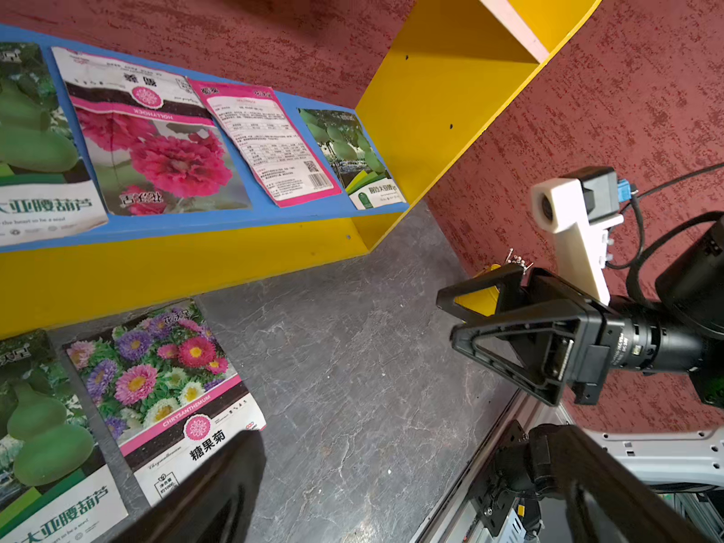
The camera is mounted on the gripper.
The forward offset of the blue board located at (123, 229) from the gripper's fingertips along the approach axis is 0.16 metres.
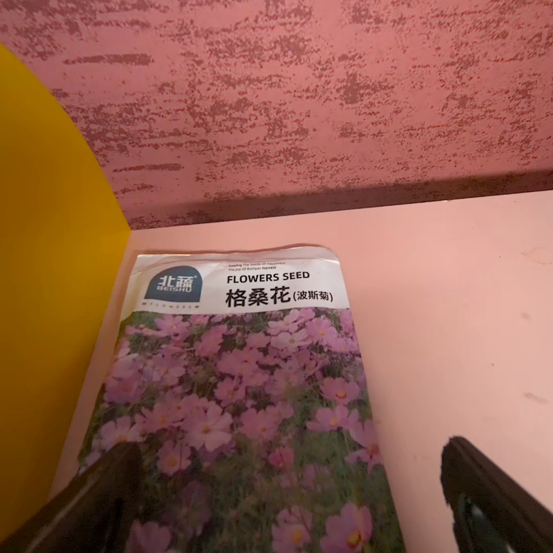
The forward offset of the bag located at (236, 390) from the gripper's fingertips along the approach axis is 0.03 metres.
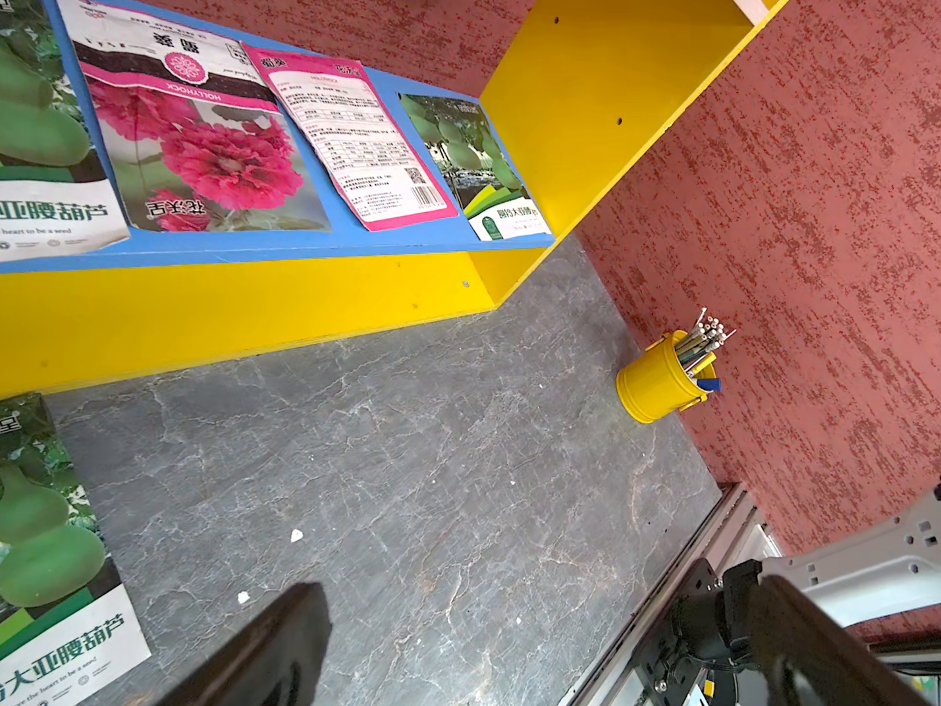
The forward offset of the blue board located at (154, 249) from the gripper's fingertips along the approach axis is 0.18 metres.
